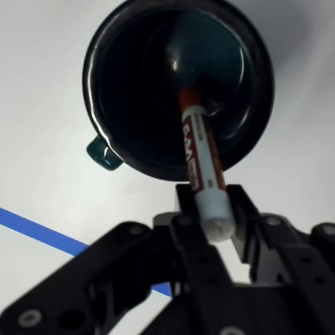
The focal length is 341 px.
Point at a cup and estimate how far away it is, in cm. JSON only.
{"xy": [134, 153], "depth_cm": 20.4}
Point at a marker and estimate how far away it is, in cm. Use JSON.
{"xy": [203, 148], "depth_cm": 18.1}
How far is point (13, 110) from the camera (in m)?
0.32
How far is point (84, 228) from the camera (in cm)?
36.0
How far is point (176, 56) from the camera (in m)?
0.25
